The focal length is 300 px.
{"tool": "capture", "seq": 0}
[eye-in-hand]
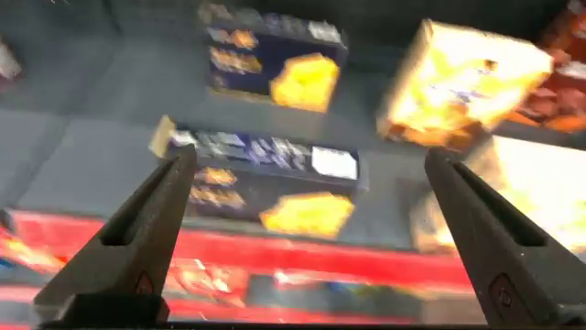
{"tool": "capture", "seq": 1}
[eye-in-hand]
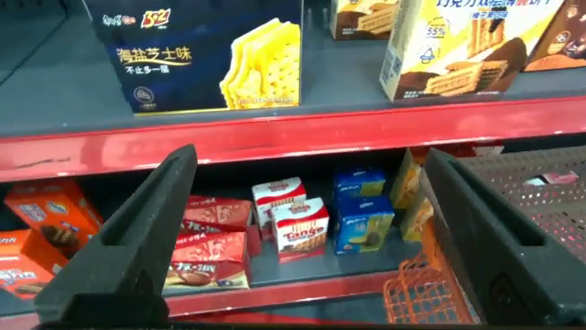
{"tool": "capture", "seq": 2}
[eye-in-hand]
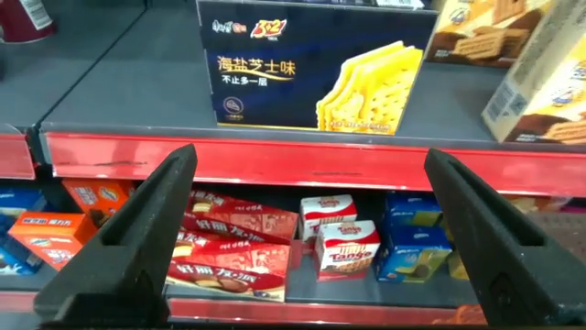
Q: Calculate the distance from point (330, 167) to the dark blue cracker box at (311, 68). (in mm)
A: ~90 millimetres
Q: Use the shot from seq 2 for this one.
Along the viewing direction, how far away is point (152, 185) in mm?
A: ~94 millimetres
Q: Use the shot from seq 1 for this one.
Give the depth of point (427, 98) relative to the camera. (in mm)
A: ~297 millimetres
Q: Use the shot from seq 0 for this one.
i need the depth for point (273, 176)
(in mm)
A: ~241 millimetres
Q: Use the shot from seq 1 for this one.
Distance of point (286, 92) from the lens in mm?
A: ~286 millimetres
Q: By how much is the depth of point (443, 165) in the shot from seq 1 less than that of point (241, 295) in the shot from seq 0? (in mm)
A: 548 millimetres
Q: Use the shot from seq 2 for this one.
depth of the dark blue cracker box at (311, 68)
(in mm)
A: ~230 millimetres
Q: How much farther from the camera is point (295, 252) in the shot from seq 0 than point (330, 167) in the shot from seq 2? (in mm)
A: 44 millimetres
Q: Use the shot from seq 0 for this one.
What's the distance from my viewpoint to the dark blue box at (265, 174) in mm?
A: ~240 millimetres
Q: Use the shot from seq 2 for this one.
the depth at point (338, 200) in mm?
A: ~587 millimetres
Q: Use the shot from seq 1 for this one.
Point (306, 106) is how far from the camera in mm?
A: ~299 millimetres
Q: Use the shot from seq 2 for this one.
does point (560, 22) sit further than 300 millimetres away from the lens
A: no
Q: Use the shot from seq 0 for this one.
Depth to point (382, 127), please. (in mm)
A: ~411 millimetres
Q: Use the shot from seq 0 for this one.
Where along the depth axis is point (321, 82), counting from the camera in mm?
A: ~409 millimetres
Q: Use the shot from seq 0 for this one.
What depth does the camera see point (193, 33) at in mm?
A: ~432 millimetres
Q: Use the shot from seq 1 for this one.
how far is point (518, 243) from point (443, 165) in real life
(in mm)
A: ~35 millimetres
